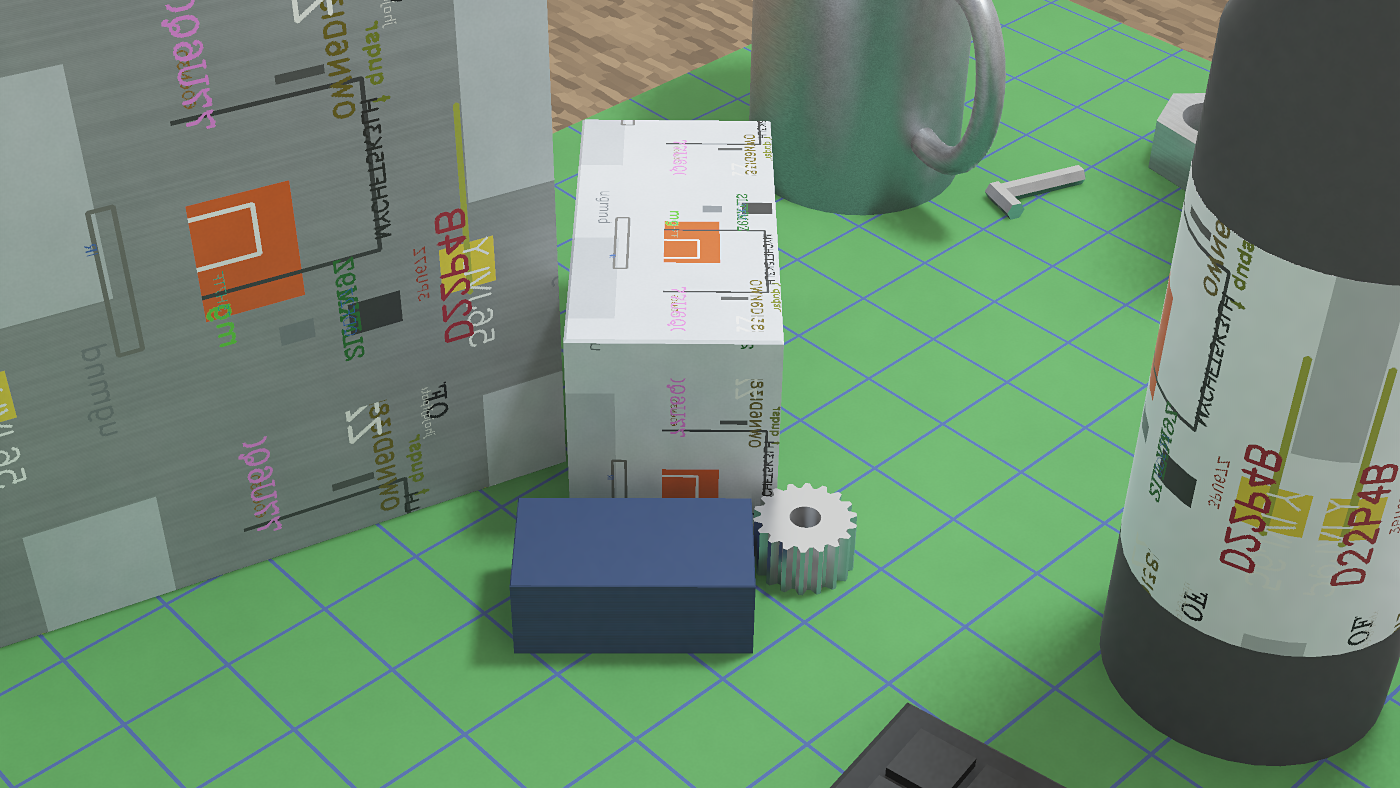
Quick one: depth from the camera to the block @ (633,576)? In camera coordinates, the block @ (633,576) has a depth of 0.513 m.
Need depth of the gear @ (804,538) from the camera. The estimated depth of the gear @ (804,538) from the camera is 0.539 m.
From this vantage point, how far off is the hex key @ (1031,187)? The depth of the hex key @ (1031,187) is 0.705 m.
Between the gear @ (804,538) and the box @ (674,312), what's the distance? The distance from the gear @ (804,538) to the box @ (674,312) is 0.072 m.
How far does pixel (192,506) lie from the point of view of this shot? The depth of pixel (192,506) is 0.529 m.
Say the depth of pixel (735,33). The depth at pixel (735,33) is 2.453 m.
